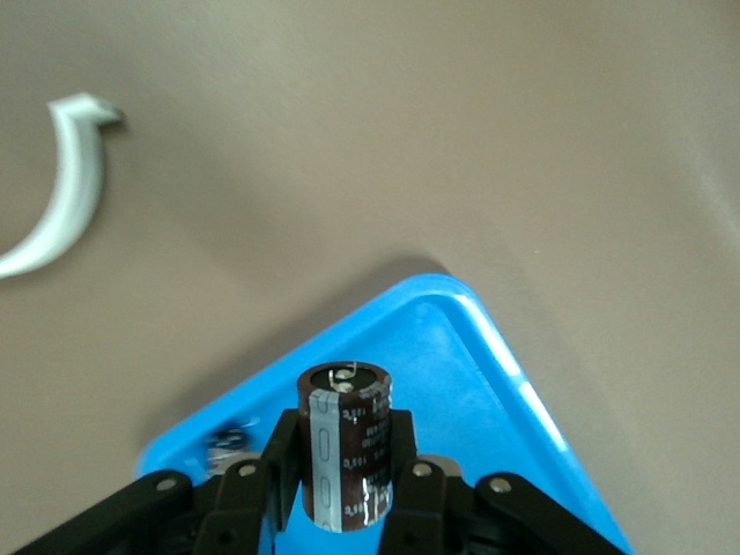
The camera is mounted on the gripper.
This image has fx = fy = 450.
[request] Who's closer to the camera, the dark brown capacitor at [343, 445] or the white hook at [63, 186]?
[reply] Comparing the dark brown capacitor at [343, 445] and the white hook at [63, 186], the smaller distance from the camera belongs to the dark brown capacitor.
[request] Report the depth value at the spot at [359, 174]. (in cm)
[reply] Looking through the camera, the spot at [359, 174] is about 30 centimeters away.
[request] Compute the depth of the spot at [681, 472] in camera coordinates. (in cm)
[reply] The range from the camera to the spot at [681, 472] is 35 centimeters.
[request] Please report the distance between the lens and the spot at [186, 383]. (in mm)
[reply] The range from the camera to the spot at [186, 383] is 320 millimeters.
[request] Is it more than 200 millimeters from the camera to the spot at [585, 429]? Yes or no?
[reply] Yes
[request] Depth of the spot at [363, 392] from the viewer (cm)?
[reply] Looking through the camera, the spot at [363, 392] is about 13 centimeters away.
